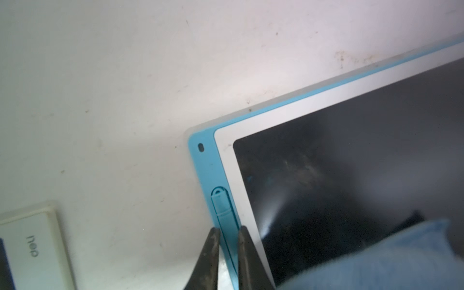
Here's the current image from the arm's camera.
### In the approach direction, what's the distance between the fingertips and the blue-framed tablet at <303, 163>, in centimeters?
1.5 cm.

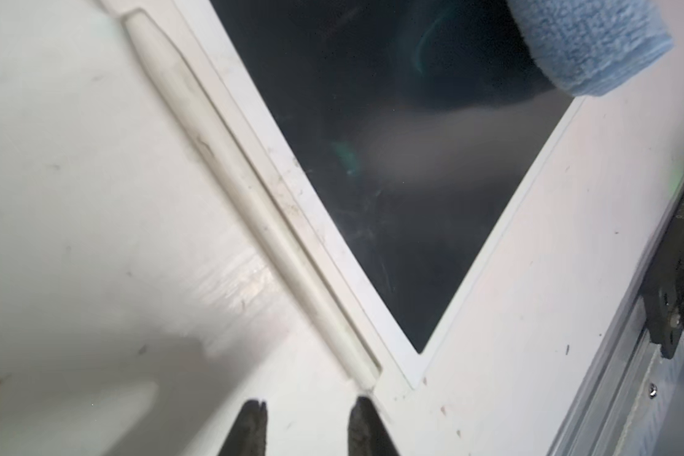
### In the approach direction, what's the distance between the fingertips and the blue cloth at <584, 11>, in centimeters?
9.1 cm.

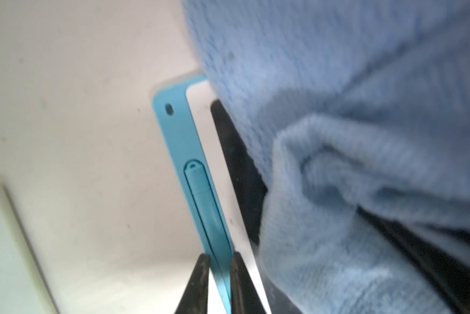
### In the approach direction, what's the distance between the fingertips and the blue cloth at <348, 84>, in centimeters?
0.8 cm.

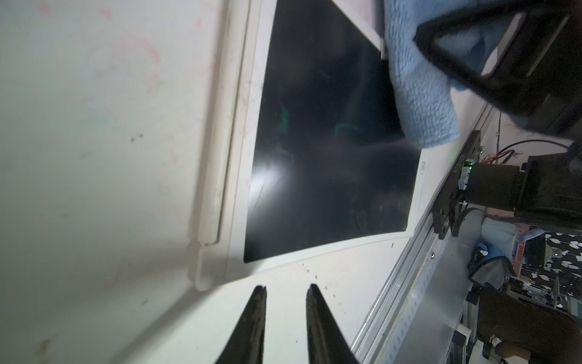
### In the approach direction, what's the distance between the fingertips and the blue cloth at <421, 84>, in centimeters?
10.0 cm.

